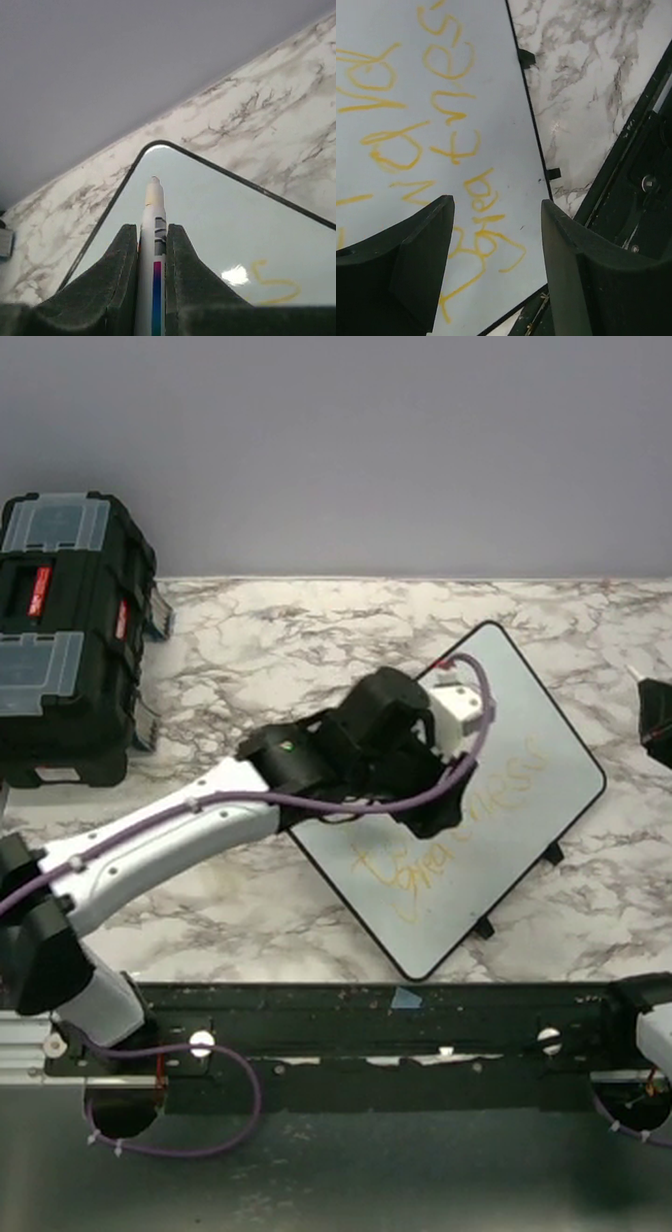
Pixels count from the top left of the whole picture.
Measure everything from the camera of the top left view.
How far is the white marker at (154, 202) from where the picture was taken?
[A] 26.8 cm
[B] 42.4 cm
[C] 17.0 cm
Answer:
[C] 17.0 cm
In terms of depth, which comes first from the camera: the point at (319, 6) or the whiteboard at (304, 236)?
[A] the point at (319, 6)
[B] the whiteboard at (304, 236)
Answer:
[B] the whiteboard at (304, 236)
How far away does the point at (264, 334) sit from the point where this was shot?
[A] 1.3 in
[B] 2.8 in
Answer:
[A] 1.3 in
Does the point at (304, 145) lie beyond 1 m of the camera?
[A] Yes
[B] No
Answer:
[B] No
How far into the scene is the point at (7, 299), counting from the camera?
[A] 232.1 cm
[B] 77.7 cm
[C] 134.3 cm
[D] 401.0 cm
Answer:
[B] 77.7 cm
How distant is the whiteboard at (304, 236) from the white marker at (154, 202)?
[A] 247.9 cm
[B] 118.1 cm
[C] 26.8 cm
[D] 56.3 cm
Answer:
[C] 26.8 cm
